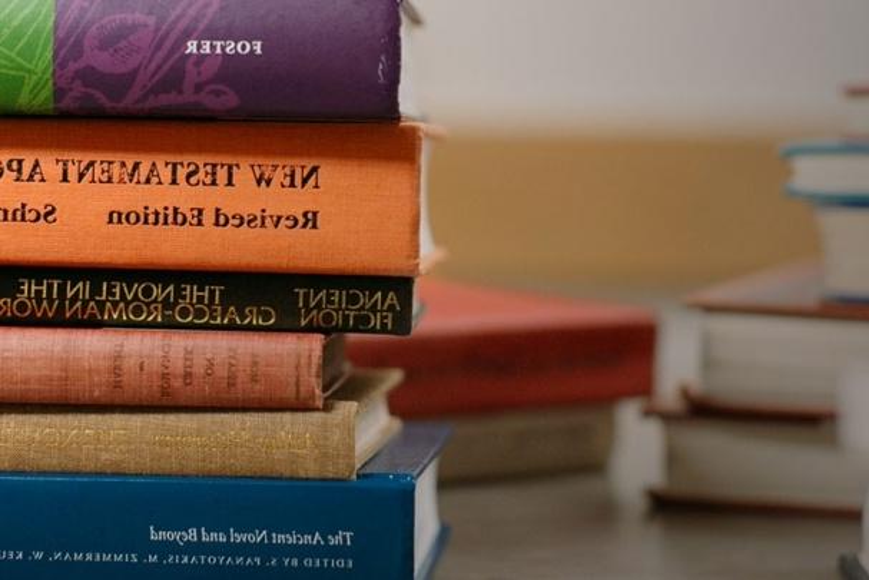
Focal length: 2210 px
Give an estimate of the distance between the red book at (511,351) and the spot at pixel (129,314). Answer in cm. 20.0 centimeters
Is the red book at (511,351) more in the foreground than the spot at pixel (289,45)? Return a boolean. false
distance from camera to the spot at pixel (129,314) (cm)? 66.8 centimeters
